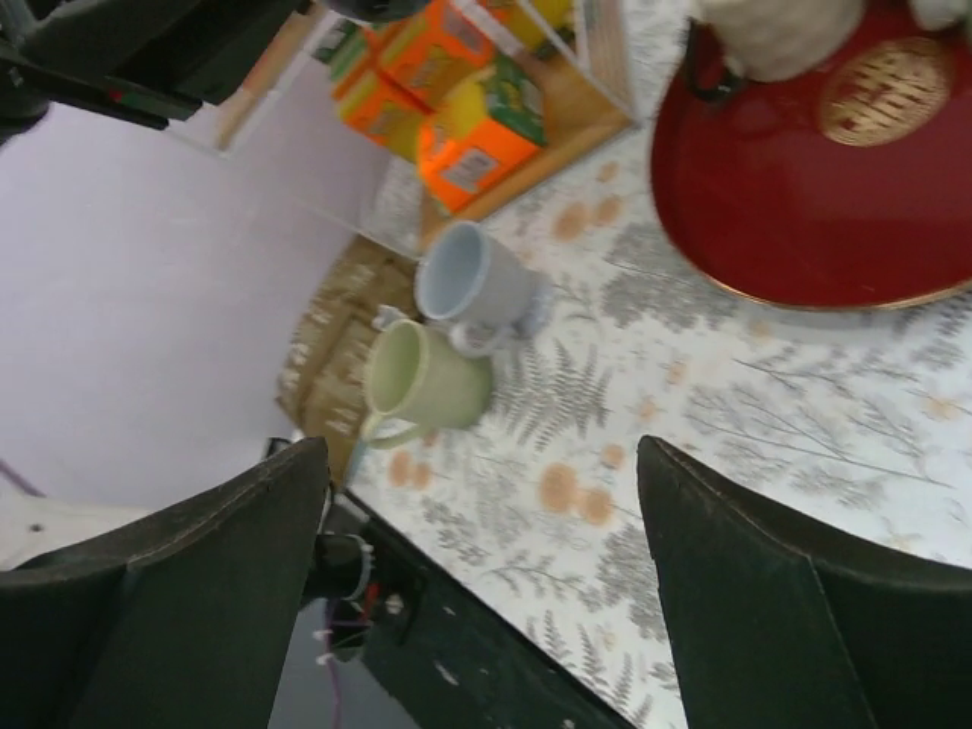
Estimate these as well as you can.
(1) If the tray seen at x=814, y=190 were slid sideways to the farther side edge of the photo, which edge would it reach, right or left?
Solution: left
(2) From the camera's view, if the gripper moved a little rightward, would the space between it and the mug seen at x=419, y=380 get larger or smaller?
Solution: larger
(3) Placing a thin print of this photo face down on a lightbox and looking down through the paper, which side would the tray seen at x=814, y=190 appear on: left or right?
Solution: left
